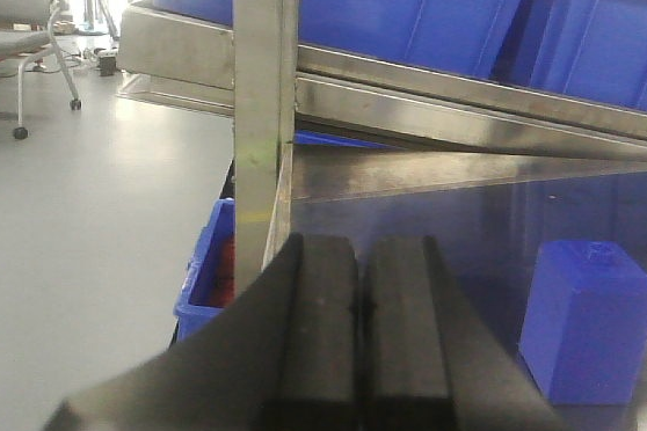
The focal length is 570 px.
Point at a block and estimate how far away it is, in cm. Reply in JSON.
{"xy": [594, 300], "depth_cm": 27.8}
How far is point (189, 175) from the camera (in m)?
2.150
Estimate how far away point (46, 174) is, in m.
2.067
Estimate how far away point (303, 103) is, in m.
0.613
